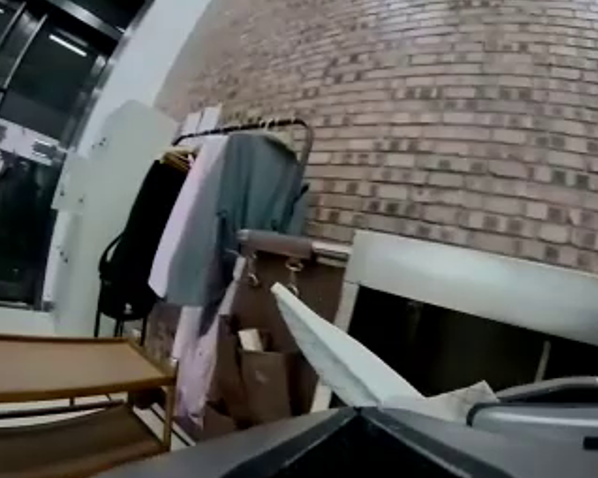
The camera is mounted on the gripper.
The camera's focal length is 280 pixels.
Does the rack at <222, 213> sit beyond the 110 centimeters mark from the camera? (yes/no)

no

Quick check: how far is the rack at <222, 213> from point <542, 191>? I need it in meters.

about 0.936 meters

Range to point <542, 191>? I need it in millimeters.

about 649 millimeters

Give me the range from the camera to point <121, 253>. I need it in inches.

about 52.4 inches

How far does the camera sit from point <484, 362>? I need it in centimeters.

about 57.8 centimeters

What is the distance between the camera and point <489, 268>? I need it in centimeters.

about 28.9 centimeters

